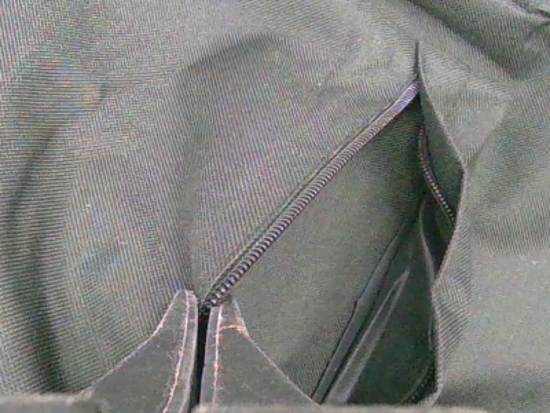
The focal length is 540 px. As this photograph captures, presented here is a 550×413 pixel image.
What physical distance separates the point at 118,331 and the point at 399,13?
172mm

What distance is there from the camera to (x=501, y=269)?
22.5cm

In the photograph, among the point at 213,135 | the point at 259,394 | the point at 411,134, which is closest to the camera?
the point at 259,394

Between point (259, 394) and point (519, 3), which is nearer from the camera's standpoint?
point (259, 394)

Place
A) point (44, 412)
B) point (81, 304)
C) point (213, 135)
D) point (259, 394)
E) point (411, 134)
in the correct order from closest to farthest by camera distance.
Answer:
1. point (44, 412)
2. point (259, 394)
3. point (81, 304)
4. point (213, 135)
5. point (411, 134)

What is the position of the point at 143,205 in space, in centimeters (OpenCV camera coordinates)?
(-4.5, 0.0, 18.3)

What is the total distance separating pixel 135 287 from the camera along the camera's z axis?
0.555ft

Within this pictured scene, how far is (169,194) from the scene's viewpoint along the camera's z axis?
185mm

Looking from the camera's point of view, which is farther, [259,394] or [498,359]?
[498,359]

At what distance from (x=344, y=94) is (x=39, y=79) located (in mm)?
114

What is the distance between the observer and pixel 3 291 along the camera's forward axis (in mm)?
165

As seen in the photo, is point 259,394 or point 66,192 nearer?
point 259,394

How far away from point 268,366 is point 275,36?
0.513ft

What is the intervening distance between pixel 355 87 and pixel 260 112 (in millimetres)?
40

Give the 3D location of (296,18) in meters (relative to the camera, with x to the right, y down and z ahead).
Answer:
(0.008, -0.075, 0.221)

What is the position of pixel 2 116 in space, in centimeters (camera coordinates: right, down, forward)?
(-9.5, -3.1, 18.1)

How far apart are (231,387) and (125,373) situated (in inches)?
0.74

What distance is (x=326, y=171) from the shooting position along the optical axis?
0.192 metres

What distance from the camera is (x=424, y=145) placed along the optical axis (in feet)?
0.738

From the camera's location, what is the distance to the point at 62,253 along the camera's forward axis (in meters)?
0.172

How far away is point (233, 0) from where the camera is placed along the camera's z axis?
21.8cm

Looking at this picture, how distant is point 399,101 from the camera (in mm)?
216
